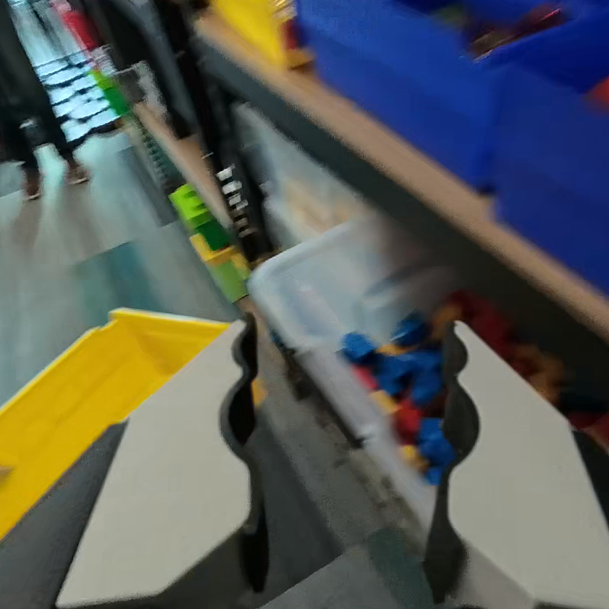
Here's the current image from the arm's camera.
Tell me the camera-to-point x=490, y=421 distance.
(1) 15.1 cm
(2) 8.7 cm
2

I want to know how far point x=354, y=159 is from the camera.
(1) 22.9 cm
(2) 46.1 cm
2

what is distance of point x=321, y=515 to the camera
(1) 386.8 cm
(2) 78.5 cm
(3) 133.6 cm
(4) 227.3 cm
3

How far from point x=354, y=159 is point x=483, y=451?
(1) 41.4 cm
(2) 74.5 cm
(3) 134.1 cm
1

